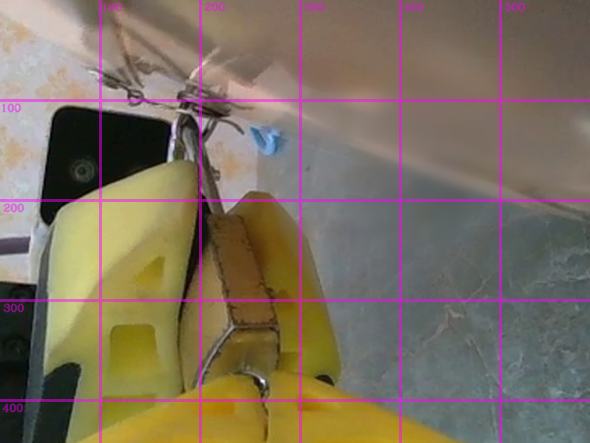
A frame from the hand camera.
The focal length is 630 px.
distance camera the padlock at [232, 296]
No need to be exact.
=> ~4 inches
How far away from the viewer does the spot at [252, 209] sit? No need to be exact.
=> ~4 inches
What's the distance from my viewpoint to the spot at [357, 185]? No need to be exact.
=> ~14 inches
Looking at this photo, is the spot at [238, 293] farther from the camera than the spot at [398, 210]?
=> Nope
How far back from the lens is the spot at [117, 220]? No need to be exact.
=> ~4 inches
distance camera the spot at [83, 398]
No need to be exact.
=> ~4 inches
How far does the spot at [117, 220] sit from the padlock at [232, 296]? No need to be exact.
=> ~1 inch
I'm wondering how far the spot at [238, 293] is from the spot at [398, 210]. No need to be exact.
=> ~8 inches
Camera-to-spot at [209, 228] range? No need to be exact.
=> ~4 inches
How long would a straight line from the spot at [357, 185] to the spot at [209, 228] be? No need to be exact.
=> ~10 inches
